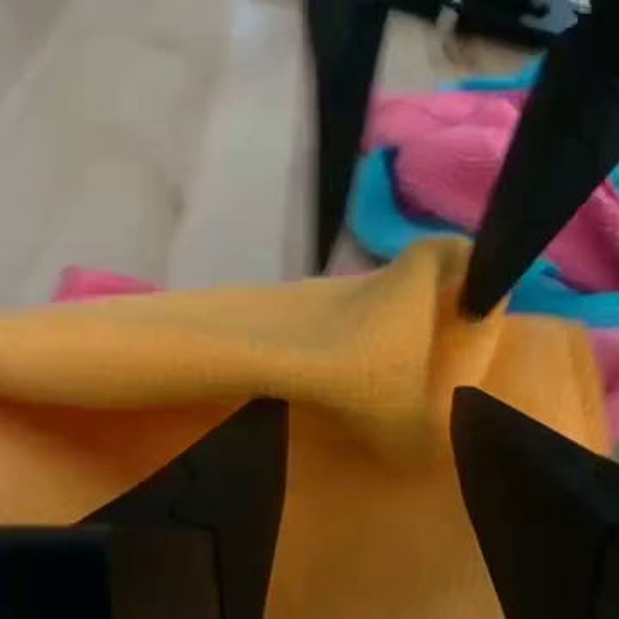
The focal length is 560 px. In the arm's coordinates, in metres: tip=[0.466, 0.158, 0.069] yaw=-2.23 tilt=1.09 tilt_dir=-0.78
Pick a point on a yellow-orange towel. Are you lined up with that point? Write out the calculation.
Yellow-orange towel: at (420, 284)
Going straight down, the gripper lands at: (379, 407)
Error right in the picture ≈ 0.007 m
Error up in the picture ≈ 0.025 m
Picture right, in the arm's axes = (cos(yaw), sin(yaw)) = (cos(-2.23), sin(-2.23)) = (-0.612, -0.790)
Picture up, in the arm's axes = (-sin(yaw), cos(yaw)) = (0.790, -0.612)
Move = error right × picture right + error up × picture up = 0.007 × (-0.612, -0.790) + 0.025 × (0.790, -0.612) = (0.015, -0.021) m
New position = tip + move = (0.466, 0.158) + (0.015, -0.021) = (0.481, 0.137) m
Distance to move = √(0.015² + (-0.021)²) = 0.026 m
Lined up (within 0.02 m)? 0.026 ≥ 0.02, so no
